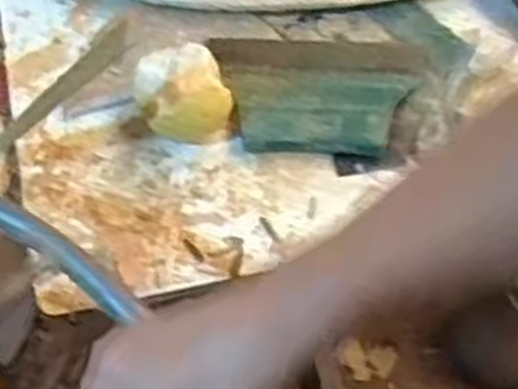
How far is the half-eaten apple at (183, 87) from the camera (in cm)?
82.1
